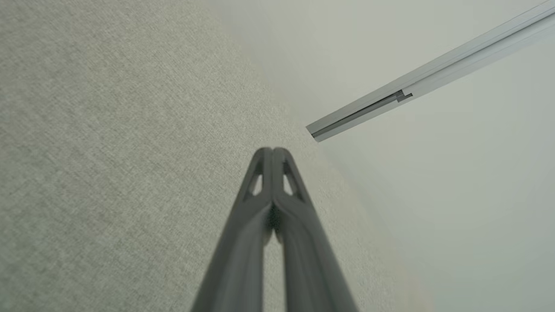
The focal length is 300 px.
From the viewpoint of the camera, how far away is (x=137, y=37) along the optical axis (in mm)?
231

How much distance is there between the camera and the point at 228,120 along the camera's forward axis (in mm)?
283

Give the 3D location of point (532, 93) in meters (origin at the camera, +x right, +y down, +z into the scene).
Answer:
(0.573, -0.139, 0.637)

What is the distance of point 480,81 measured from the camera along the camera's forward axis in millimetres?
644

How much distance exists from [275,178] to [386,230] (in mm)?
964

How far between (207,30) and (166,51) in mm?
102

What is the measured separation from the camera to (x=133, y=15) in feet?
0.784

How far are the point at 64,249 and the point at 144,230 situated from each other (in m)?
0.041

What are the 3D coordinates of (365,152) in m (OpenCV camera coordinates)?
(0.243, -0.011, 0.815)

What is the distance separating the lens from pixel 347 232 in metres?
0.392

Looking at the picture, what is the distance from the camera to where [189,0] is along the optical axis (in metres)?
0.335

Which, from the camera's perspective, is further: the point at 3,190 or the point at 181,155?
the point at 181,155

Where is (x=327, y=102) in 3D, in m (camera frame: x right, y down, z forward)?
(0.129, -0.136, 0.750)

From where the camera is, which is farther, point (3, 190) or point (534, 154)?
point (534, 154)

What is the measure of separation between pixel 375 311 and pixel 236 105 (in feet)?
0.952

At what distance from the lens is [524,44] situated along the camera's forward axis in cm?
58.0

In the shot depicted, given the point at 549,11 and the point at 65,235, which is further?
the point at 549,11

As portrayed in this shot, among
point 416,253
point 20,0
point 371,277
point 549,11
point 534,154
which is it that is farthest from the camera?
point 416,253

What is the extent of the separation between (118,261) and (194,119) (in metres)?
0.123

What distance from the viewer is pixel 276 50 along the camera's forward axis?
693 mm

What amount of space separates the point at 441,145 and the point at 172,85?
0.724 m

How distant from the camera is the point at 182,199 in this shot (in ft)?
0.665

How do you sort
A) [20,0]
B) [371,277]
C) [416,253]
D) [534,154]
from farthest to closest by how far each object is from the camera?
[416,253] > [534,154] > [371,277] > [20,0]
